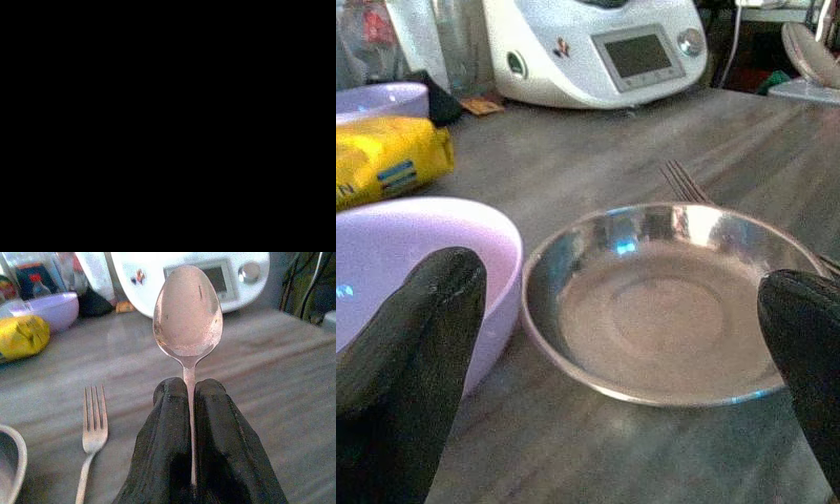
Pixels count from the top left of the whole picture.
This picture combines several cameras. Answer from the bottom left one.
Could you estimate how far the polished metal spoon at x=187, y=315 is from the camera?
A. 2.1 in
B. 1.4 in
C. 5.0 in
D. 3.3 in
C
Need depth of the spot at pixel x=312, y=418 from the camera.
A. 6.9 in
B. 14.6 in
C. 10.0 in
A
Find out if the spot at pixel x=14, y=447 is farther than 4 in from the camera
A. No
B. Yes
B
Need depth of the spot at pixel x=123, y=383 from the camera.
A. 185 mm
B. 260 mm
B
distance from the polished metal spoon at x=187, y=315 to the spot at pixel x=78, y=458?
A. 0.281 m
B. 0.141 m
B
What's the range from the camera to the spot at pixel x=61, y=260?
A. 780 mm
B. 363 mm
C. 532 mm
C
